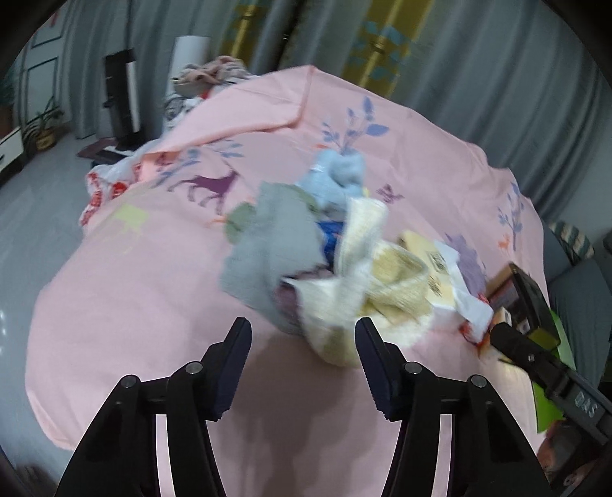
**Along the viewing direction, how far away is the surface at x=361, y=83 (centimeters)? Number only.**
75.5

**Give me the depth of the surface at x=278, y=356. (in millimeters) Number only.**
181

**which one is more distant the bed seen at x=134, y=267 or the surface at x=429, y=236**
surface at x=429, y=236

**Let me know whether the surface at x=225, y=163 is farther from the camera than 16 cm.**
Yes.

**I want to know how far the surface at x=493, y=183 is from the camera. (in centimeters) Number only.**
54.3

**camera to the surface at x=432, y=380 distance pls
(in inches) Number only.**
2.6

